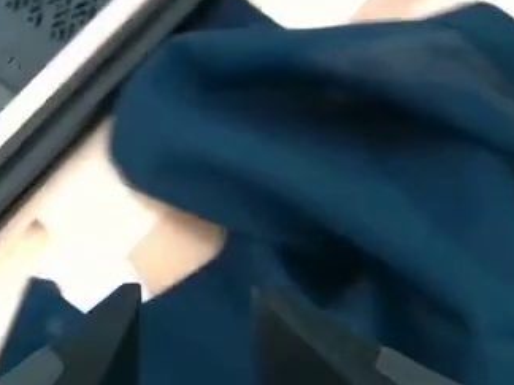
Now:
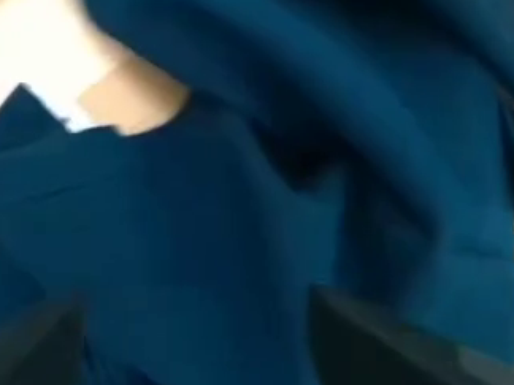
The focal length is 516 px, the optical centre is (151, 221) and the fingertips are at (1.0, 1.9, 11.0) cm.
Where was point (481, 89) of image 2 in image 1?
[496, 174]
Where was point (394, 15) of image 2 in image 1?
[390, 126]
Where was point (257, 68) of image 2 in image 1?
[268, 203]
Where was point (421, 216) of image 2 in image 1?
[452, 311]
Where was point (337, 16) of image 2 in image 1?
[334, 142]
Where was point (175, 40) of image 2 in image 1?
[200, 191]
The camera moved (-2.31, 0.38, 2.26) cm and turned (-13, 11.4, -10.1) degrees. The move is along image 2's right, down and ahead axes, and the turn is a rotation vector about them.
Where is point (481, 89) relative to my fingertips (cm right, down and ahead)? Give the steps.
In image 1: (496, 174)
Lens distortion: small
Corrected for the turn = (496, 174) rotated by (13, -11.4, 10.1) degrees = (384, 113)
Shift in x = 384 - 481 = -97 px
Pixels from centre = 384 - 151 = 233 px
Depth = (focal length * move right - pixels from centre * move ahead) / shift = (516 * (-2.31) - 233 * 2.26) / (-97) = (-1191.96 - 526.58) / (-97) = -1718.54 / (-97) = 17.7 cm
Right of the camera ≈ 11.5 cm
Down from the camera ≈ -4.6 cm
From the fingertips = (right, down, depth) - fingertips = (11.5, -4.6, 17.7) - (1.0, 1.9, 11.0) = (10.5, -6.5, 6.7) cm
Between the fingers? no
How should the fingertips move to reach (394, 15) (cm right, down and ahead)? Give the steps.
In image 1: (390, 126)
Lens distortion: small
Corrected for the turn = (390, 126) rotated by (13, -11.4, 10.1) degrees = (307, 45)
Shift in x = 307 - 394 = -87 px
Pixels from centre = 307 - 151 = 156 px
Depth = (focal length * move right - pixels from centre * move ahead) / shift = (516 * (-2.31) - 156 * 2.26) / (-87) = (-1191.96 - 352.56) / (-87) = -1544.52 / (-87) = 17.8 cm
Right of the camera = (x - centre x) * depth / focal length = (394 - 151) * 17.8 / 516 = 8.4 cm
Down from the camera = (y - centre y) * depth / focal length = (15 - 221) * 17.8 / 516 = -7.1 cm
From the fingertips = (right, down, depth) - fingertips = (8.4, -7.1, 17.8) - (1.0, 1.9, 11.0) = (7.4, -9.0, 6.8) cm
Between the fingers? no
